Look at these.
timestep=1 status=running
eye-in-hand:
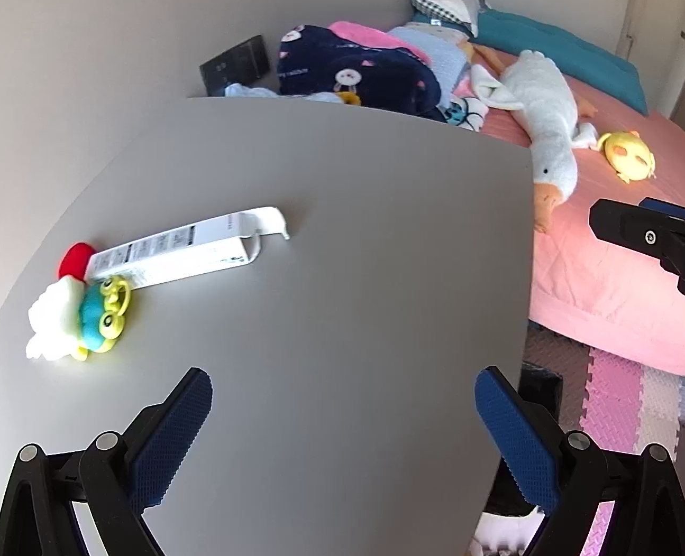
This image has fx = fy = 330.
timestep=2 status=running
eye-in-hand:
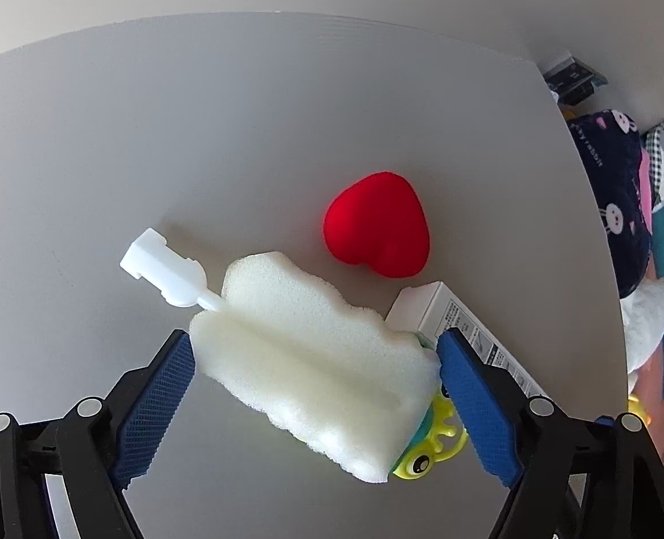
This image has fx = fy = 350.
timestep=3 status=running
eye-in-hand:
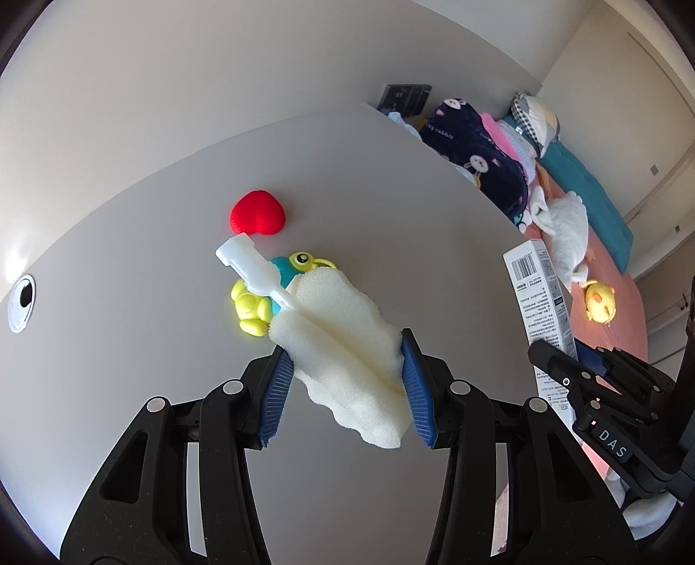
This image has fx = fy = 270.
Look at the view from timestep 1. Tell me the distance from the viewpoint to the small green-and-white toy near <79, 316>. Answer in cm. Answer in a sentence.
The estimated depth of the small green-and-white toy near <79, 316> from the camera is 17.5 cm.
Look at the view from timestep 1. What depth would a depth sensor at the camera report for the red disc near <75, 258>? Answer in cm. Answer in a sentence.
The distance between the lens and the red disc near <75, 258> is 21.7 cm.
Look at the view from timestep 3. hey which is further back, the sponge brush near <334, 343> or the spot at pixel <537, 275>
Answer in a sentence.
Ranking the sponge brush near <334, 343> and the spot at pixel <537, 275> by depth, the farther comes out as the spot at pixel <537, 275>.
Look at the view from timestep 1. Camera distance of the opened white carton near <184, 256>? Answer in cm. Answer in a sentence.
Relative to the camera, the opened white carton near <184, 256> sits at a depth of 20.9 cm.
